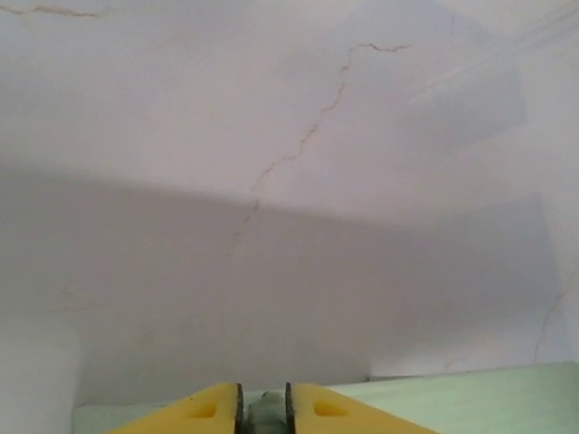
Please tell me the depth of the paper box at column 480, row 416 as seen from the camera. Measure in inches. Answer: 5 in from the camera.
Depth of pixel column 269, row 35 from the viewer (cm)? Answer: 27 cm.
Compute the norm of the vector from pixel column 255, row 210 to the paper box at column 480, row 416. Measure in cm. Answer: Estimated: 13 cm.
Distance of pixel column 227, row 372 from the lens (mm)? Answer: Pixel column 227, row 372 sits about 202 mm away.
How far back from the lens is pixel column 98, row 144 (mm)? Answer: It's about 188 mm away.
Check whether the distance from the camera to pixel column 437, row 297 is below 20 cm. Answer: No.
